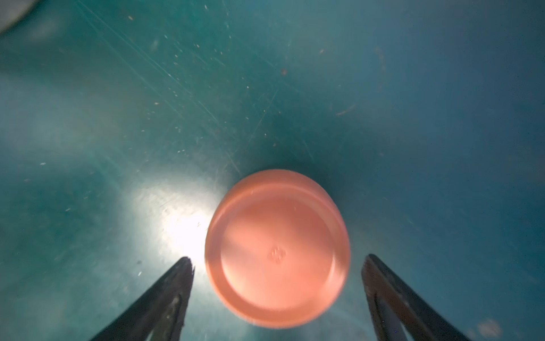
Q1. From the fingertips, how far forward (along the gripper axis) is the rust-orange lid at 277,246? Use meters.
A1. 0.010 m

